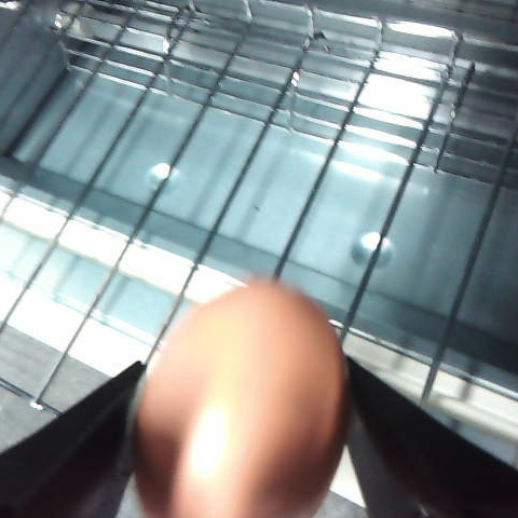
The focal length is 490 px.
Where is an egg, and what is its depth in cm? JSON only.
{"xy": [243, 407], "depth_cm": 9.2}
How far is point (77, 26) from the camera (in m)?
0.259
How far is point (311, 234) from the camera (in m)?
0.210
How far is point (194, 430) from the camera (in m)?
0.092
